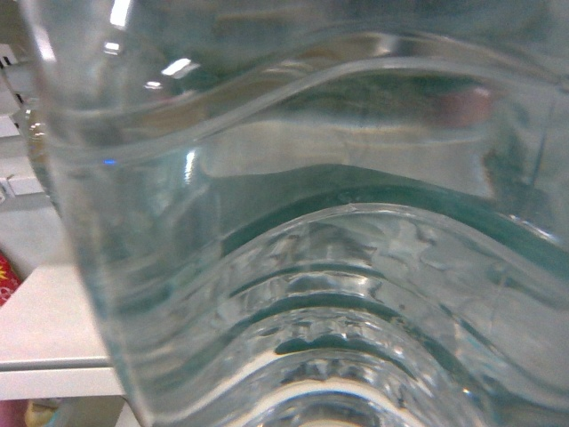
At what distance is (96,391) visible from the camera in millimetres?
315

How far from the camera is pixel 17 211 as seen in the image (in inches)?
25.19

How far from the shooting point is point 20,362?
331 millimetres

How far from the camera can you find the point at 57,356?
1.086ft

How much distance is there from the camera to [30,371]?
323 millimetres

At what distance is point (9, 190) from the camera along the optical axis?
58.8 cm

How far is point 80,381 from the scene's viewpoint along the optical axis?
1.037 ft
